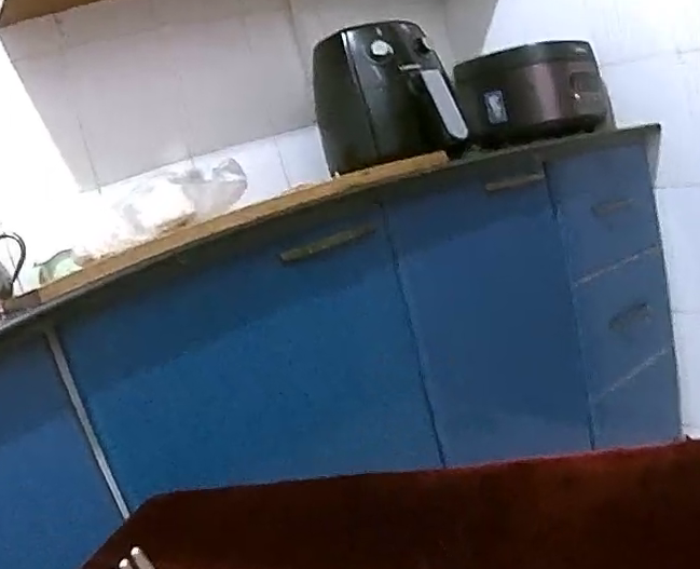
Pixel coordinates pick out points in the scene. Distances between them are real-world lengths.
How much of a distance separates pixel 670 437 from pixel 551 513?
1.27 metres

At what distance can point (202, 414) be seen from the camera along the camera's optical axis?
0.76 metres

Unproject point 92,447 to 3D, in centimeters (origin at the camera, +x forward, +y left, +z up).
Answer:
(67.8, 28.7, -16.4)

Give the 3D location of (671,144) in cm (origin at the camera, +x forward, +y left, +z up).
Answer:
(131.2, -67.7, 34.2)

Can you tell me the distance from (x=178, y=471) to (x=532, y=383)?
25.21 inches

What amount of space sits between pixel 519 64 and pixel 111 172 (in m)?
0.81

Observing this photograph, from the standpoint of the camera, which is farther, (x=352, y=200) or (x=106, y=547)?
(x=352, y=200)

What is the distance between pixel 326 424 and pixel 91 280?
0.37 metres

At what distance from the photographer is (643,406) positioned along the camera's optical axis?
4.388 ft

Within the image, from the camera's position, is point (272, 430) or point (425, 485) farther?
point (272, 430)

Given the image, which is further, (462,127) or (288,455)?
(462,127)

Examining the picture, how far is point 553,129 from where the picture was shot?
128.3cm

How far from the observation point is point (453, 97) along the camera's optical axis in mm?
1141

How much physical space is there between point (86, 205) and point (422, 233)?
0.63 metres

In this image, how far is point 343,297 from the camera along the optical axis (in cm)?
88.0

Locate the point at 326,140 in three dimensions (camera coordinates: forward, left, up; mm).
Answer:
(1288, 49, 285)

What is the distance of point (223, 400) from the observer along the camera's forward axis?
77.4 centimetres

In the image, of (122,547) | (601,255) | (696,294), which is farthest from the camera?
(696,294)

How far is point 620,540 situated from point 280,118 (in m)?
1.24

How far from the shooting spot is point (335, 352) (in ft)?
2.86

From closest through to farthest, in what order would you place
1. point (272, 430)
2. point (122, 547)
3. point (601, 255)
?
point (122, 547) < point (272, 430) < point (601, 255)

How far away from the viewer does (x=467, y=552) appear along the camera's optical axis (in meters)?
0.34

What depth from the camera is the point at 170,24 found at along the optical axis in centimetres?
126.3
